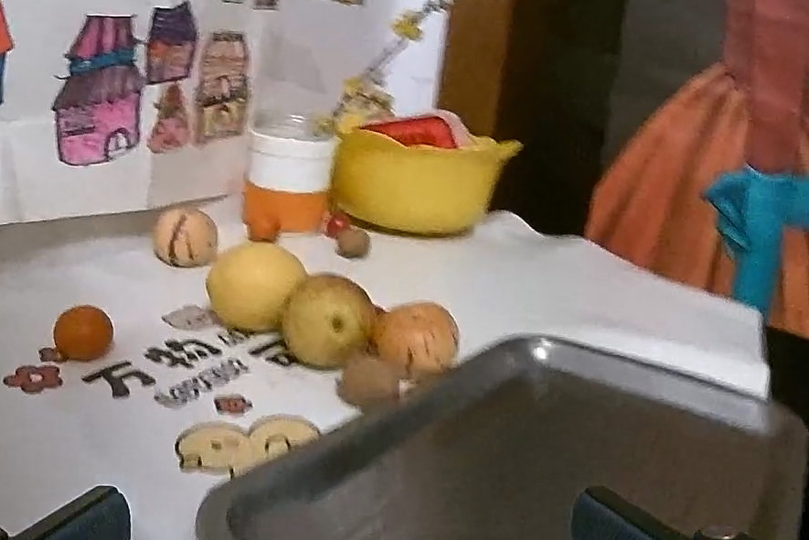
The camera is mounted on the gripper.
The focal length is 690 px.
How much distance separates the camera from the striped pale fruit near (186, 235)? Close to 20.1 inches.
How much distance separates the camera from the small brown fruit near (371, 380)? Close to 14.1 inches.
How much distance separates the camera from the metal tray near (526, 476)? Close to 12.3 inches.
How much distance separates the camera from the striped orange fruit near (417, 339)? Close to 14.9 inches.
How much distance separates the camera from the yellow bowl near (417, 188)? Close to 25.5 inches.
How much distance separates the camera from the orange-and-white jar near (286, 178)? Close to 24.2 inches.
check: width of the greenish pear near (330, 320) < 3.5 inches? yep
